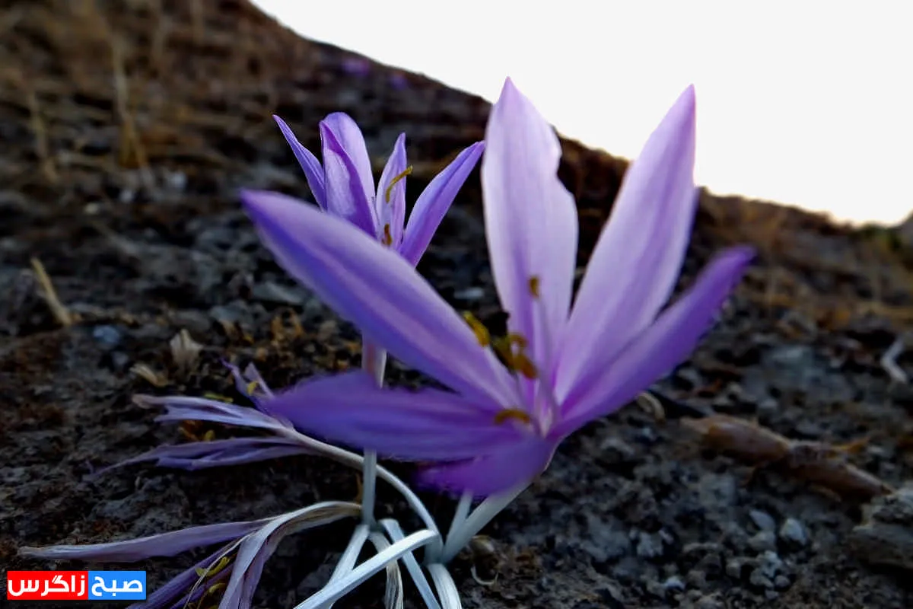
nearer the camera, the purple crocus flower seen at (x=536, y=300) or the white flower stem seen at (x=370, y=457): The purple crocus flower
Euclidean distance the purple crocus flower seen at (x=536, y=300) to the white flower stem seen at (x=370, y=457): 6 cm
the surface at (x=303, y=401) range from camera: 13 cm
